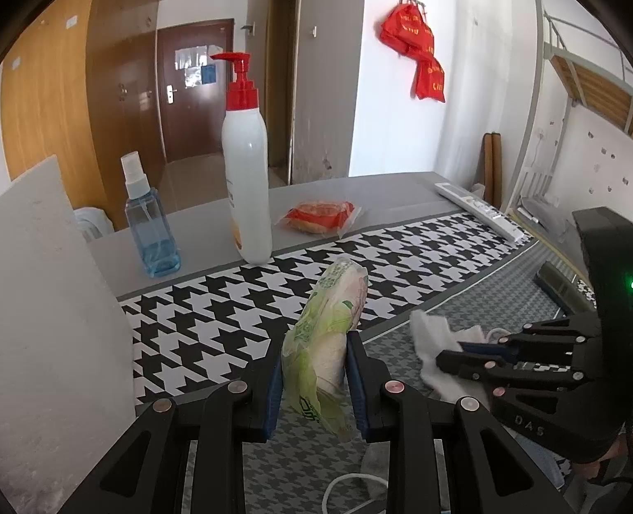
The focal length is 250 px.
Which is closest to the camera between point (287, 429) and point (186, 314)?
A. point (287, 429) B. point (186, 314)
A. point (287, 429)
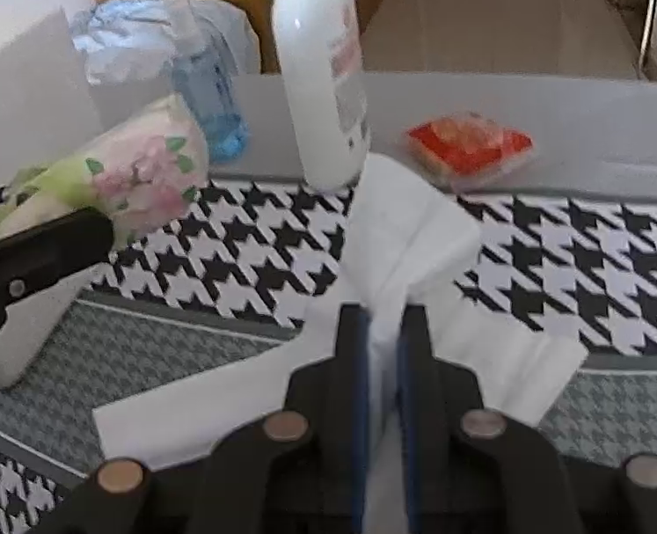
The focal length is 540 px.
Which is closest to the camera between point (440, 67) and point (216, 12)?
A. point (440, 67) B. point (216, 12)
B. point (216, 12)
